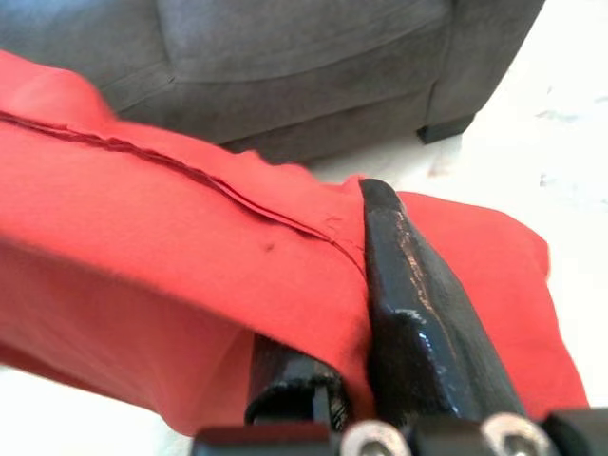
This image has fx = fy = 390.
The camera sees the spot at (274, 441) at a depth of 5.2 cm.
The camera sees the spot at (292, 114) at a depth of 73.5 cm.
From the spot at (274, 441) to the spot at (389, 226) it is 3.8 cm.
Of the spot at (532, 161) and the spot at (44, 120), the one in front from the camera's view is the spot at (44, 120).
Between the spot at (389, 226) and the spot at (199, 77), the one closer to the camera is the spot at (389, 226).
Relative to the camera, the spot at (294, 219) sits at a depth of 6.7 cm.
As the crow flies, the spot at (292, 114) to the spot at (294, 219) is 69.9 cm.
